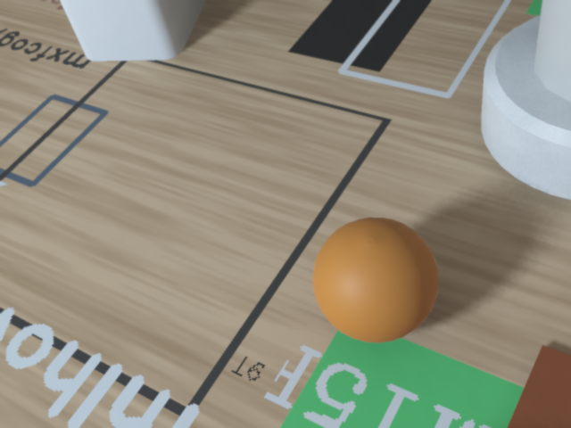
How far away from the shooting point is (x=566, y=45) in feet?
0.791

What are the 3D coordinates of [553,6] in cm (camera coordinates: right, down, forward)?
(9.4, -7.3, 23.8)

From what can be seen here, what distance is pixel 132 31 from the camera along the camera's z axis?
1.206 feet

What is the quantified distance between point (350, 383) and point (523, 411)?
0.056 meters

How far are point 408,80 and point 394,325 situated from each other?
0.155m

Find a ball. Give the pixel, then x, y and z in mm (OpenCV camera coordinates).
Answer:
[376, 279], at (28, 20, 212)

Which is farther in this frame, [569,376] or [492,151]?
[492,151]

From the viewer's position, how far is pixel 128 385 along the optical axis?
247 millimetres

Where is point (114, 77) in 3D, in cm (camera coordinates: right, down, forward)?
(-9.4, -7.6, 37.6)

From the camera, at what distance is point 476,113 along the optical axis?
0.309m

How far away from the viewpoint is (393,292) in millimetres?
212

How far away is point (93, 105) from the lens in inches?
14.24

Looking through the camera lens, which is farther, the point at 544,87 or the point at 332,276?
the point at 544,87

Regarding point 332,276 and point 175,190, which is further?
point 175,190

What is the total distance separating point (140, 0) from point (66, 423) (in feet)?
0.704

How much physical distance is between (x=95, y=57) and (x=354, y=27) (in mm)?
147

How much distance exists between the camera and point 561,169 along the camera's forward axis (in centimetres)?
25.5

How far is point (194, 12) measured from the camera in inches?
15.60
